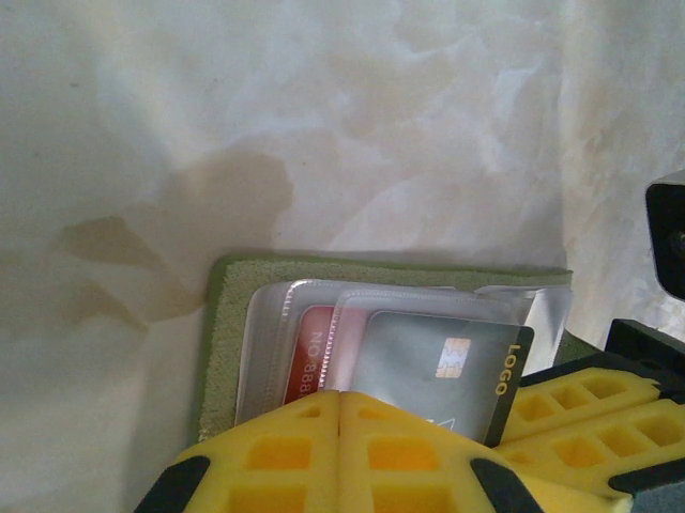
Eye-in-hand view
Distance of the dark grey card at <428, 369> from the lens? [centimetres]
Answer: About 10.3 centimetres.
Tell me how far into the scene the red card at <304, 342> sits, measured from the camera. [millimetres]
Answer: About 86 millimetres.
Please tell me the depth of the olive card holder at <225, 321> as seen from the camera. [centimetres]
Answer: About 8.0 centimetres.
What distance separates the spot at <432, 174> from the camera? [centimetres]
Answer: About 10.8 centimetres.
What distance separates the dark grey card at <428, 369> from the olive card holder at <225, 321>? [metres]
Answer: About 0.052 metres.
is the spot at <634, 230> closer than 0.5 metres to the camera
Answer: Yes.
